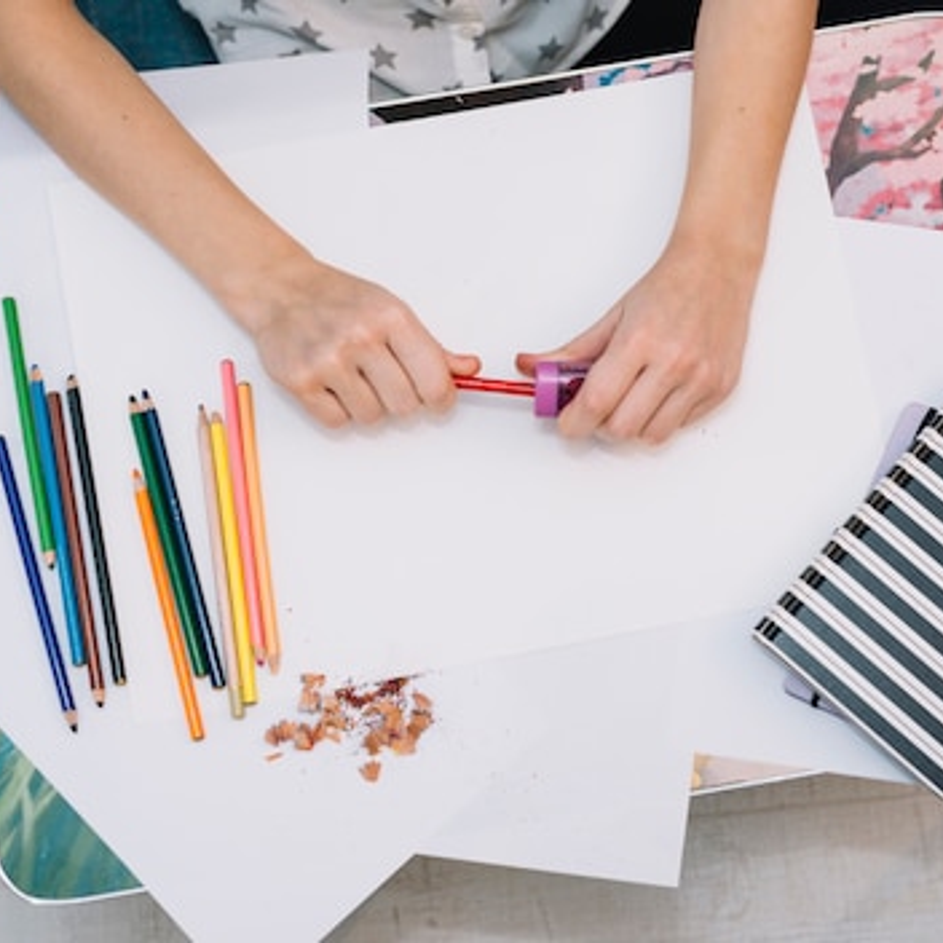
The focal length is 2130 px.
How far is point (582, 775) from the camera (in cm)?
117.1
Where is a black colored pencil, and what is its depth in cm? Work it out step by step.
Pixel: (95, 534)
Edge pixels: (70, 373), (119, 684)
Size in the image = √((119 − 70)² + (684 − 373)²) = 315 px
True size ≈ 17.6 cm
Depth = focal length × true size / size in the image = 2130 × 17.6 / 315 = 119.0 cm
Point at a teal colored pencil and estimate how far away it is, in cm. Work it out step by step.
Pixel: (57, 507)
Edge pixels: (33, 368), (79, 663)
Size in the image = √((79 − 33)² + (663 − 368)²) = 299 px
True size ≈ 16.8 cm
Depth = focal length × true size / size in the image = 2130 × 16.8 / 299 = 119.7 cm
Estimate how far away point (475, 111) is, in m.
1.241
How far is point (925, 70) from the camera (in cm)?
124.9
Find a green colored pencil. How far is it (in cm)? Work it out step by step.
Pixel: (30, 432)
Edge pixels: (6, 298), (52, 563)
Size in the image = √((52 − 6)² + (563 − 298)²) = 269 px
True size ≈ 15.0 cm
Depth = focal length × true size / size in the image = 2130 × 15.0 / 269 = 118.8 cm
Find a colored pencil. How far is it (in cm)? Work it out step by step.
Pixel: (218, 561)
Edge pixels: (199, 405), (237, 716)
Size in the image = √((237 − 199)² + (716 − 405)²) = 313 px
True size ≈ 17.7 cm
Depth = focal length × true size / size in the image = 2130 × 17.7 / 313 = 120.5 cm
